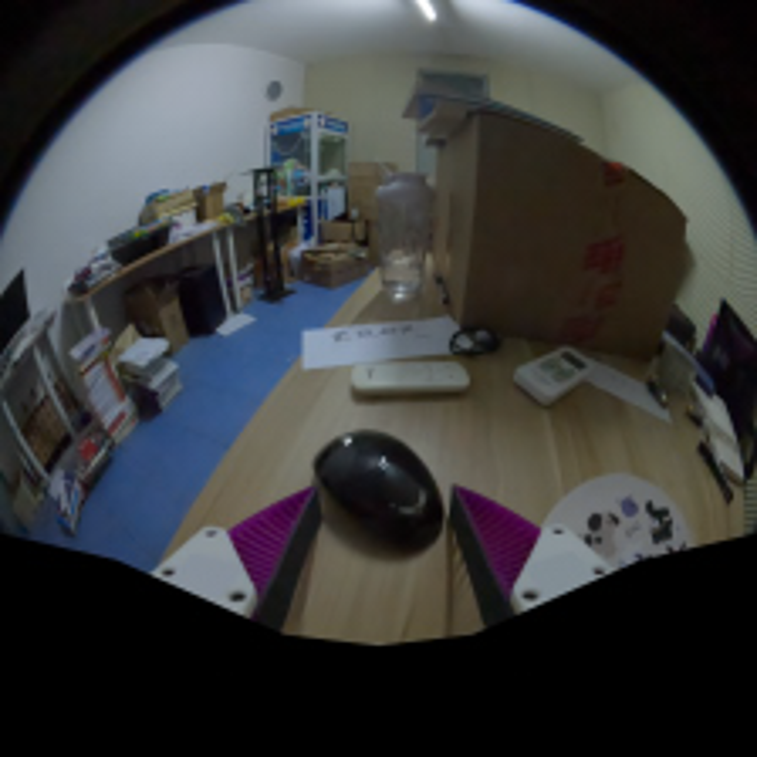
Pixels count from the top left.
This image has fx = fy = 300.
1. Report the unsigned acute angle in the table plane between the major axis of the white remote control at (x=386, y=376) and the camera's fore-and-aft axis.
87 deg
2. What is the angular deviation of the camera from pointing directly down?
53 deg
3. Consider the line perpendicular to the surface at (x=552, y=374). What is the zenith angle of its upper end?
3 deg
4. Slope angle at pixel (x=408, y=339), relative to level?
1 deg
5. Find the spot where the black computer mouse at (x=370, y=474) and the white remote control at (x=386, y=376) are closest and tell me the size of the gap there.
79mm
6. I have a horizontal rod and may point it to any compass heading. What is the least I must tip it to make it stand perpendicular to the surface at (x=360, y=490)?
57 deg
